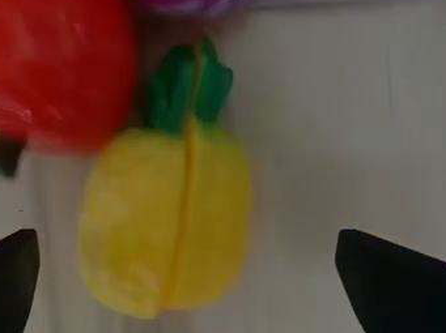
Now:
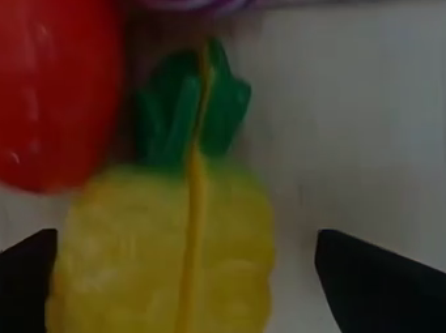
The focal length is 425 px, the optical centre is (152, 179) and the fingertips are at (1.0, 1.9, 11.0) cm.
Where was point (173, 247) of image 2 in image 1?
[172, 188]
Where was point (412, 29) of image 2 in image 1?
[360, 28]
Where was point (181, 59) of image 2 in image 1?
[179, 50]
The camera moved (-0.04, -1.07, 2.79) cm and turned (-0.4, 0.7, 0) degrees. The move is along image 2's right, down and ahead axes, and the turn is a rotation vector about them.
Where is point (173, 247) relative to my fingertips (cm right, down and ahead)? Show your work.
Same point in image 1: (172, 188)
Lens distortion: small
With the camera's turn undone = (172, 188) rotated by (0.4, -0.7, 0) degrees = (167, 185)
Disparity in y = 185 - 247 = -62 px
Pixels from centre = 185 - 179 = 6 px
Depth = (focal length · move down - pixels from centre · move ahead) / disparity = (425 · (-1.07) - 6 · 2.79) / (-62) = (-454.75 - 16.74) / (-62) = -471.49 / (-62) = 7.6 cm
Right of the camera = (x - centre x) · depth / focal length = (173 - 152) · 7.6 / 425 = 0.4 cm
Down from the camera = (y - centre y) · depth / focal length = (247 - 179) · 7.6 / 425 = 1.2 cm
Offset = (right, down, depth) - fingertips = (0.4, 1.2, 7.6) - (1.0, 1.9, 11.0) = (-0.6, -0.7, -3.4) cm
Would closing now pinch that exact spot? maybe
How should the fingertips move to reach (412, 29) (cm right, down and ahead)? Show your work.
Same point in image 1: (360, 28)
Lens distortion: small
With the camera's turn undone = (360, 28) rotated by (0.4, -0.7, 0) degrees = (354, 26)
Disparity in x = 354 - 412 = -58 px
Pixels from centre = 354 - 152 = 202 px
Depth = (focal length · move right - pixels from centre · move ahead) / disparity = (425 · (-0.04) - 202 · 2.79) / (-58) = (-17 - 563.58) / (-58) = -580.58 / (-58) = 10.0 cm
Right of the camera = (x - centre x) · depth / focal length = (412 - 152) · 10.0 / 425 = 6.1 cm
Down from the camera = (y - centre y) · depth / focal length = (29 - 179) · 10.0 / 425 = -3.5 cm
Offset = (right, down, depth) - fingertips = (6.1, -3.5, 10.0) - (1.0, 1.9, 11.0) = (5.1, -5.4, -1.0) cm
Would closing now pinch that exact spot? no
